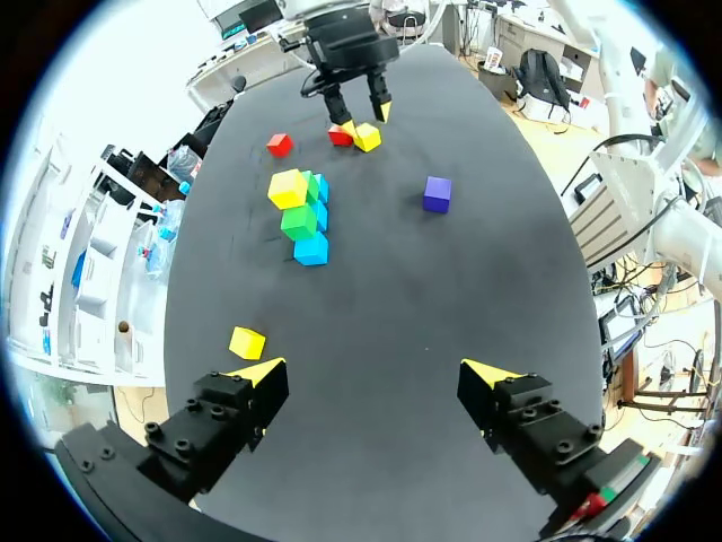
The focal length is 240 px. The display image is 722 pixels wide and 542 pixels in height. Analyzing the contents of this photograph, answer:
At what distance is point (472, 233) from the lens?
26.2 cm

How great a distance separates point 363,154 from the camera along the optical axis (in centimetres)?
32.6

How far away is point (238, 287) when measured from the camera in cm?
29.8

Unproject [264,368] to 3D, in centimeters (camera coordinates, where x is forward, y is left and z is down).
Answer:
(9.1, 4.7, 4.1)

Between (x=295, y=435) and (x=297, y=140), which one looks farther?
(x=297, y=140)

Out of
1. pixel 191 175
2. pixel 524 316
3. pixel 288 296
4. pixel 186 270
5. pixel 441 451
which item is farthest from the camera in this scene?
pixel 191 175

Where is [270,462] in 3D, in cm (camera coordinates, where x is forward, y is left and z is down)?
(21.9, 13.3, 24.4)

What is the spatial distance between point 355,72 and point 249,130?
349 millimetres

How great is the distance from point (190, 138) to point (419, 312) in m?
2.286

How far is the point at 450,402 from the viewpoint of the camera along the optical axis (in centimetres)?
21.3

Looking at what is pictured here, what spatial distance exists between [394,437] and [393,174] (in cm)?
32.6

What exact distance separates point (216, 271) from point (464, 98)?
1.773 ft

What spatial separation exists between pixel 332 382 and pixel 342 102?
1.130ft

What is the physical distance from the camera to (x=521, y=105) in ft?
3.861

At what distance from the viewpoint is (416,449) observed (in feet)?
0.664

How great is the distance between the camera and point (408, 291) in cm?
25.5

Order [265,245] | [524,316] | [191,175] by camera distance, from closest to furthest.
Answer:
1. [524,316]
2. [265,245]
3. [191,175]

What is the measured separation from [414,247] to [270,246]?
19.4 cm

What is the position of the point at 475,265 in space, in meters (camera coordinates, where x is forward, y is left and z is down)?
(0.250, -0.117, -0.011)

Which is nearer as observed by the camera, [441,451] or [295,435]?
[441,451]

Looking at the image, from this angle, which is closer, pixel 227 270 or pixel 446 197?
pixel 446 197

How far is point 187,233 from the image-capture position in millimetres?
361

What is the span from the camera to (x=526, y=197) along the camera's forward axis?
262 mm
